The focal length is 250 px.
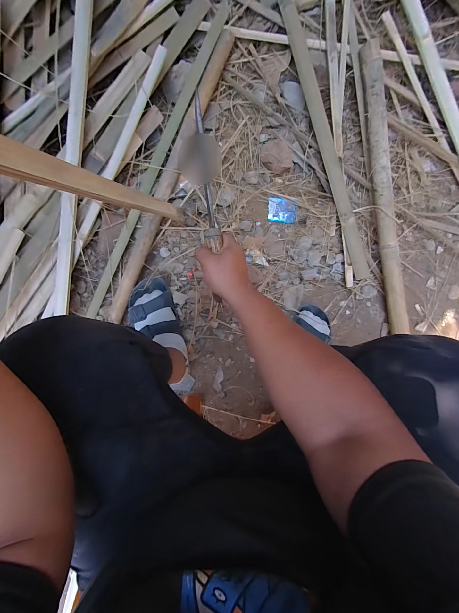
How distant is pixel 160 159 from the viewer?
1.924 ft

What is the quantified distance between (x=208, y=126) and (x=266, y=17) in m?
0.25

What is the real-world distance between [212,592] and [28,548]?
5.18 inches

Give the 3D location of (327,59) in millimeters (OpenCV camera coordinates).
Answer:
(221, -556, 561)

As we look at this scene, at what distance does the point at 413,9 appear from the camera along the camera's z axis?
534 millimetres

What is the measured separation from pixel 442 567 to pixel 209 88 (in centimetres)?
78.9

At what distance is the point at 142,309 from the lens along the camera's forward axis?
60.5cm

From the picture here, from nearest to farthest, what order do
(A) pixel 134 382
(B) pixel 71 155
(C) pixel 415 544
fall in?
(C) pixel 415 544 < (A) pixel 134 382 < (B) pixel 71 155

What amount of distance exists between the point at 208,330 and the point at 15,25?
0.74 meters

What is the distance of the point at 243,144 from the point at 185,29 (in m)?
0.25

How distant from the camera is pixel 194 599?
0.18 m

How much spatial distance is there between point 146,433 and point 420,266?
0.78 metres

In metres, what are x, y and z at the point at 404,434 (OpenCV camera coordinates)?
(0.167, 0.122, 0.238)

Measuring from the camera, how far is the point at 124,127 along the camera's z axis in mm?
534

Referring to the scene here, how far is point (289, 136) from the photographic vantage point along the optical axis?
61.2cm

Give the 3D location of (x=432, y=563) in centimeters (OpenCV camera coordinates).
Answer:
(12.5, 15.8, 15.3)

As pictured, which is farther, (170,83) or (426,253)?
(426,253)

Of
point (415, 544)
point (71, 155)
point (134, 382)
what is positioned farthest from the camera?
point (71, 155)

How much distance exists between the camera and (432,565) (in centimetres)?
15.3

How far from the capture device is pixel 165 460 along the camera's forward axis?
0.28 meters

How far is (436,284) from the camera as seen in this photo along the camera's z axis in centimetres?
68.0

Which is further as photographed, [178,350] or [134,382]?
[178,350]

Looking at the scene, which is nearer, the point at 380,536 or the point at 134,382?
the point at 380,536
